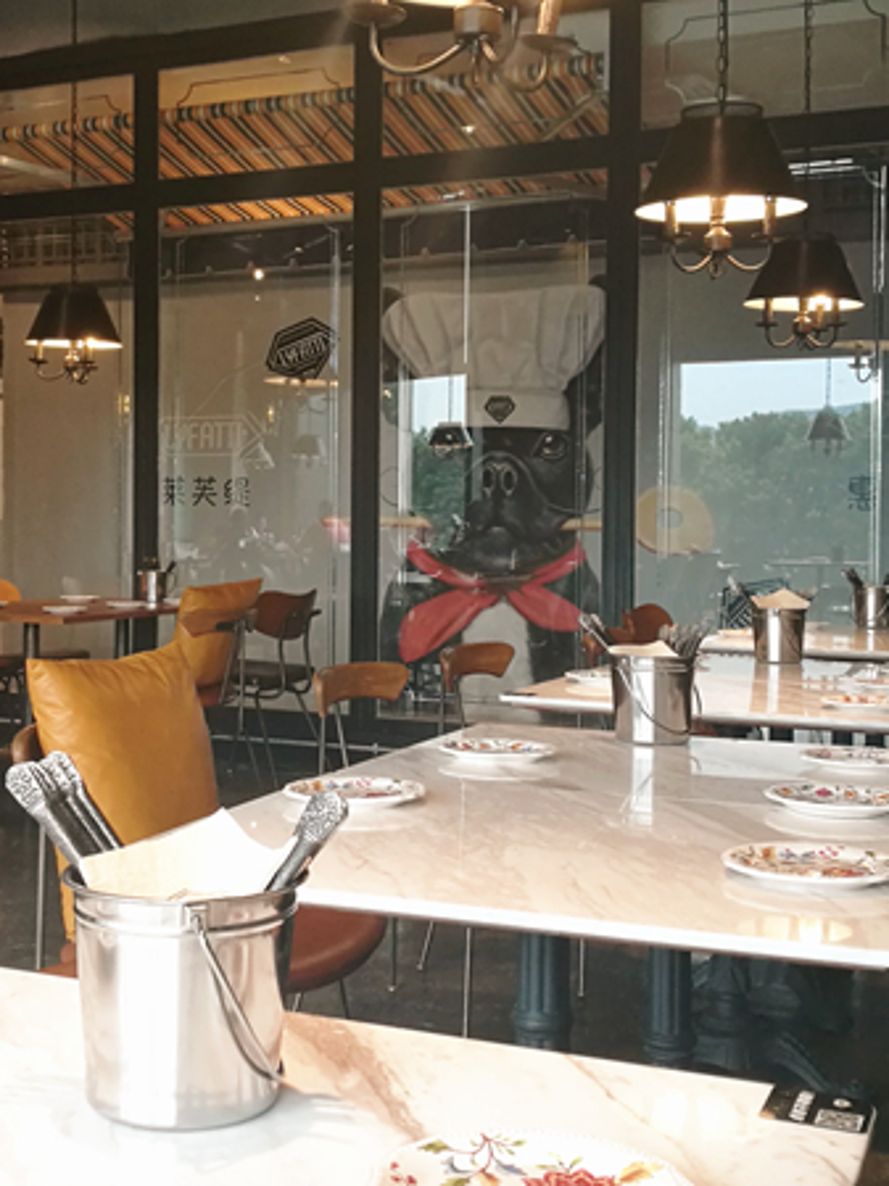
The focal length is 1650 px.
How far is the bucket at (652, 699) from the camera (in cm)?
243.0
